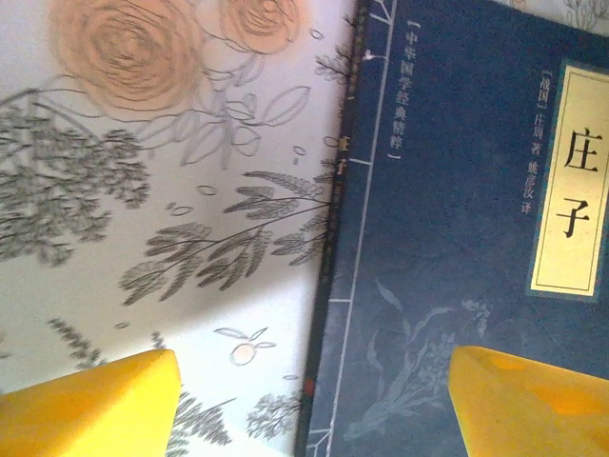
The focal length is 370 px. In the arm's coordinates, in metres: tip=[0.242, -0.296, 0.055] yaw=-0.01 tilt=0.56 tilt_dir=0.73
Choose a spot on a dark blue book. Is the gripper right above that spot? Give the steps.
Dark blue book: pixel (468, 221)
Going straight down, the gripper lands at: (265, 318)
Error right in the image ~ 0.076 m
Error up in the image ~ 0.032 m
Image right, in the arm's axes = (cos(yaw), sin(yaw)) = (cos(-0.01), sin(-0.01)) = (1.000, -0.010)
Image up, in the arm's axes = (-sin(yaw), cos(yaw)) = (0.010, 1.000)
Move = error right * image right + error up * image up = 0.076 * (1.000, -0.010) + 0.032 * (0.010, 1.000) = (0.076, 0.031) m
Goal = tip + move = (0.242, -0.296) + (0.076, 0.031) = (0.318, -0.265) m
Distance to move = sqrt(0.076**2 + 0.031**2) = 0.082 m
Lined up (within 0.02 m)? 0.082 >= 0.02, so no
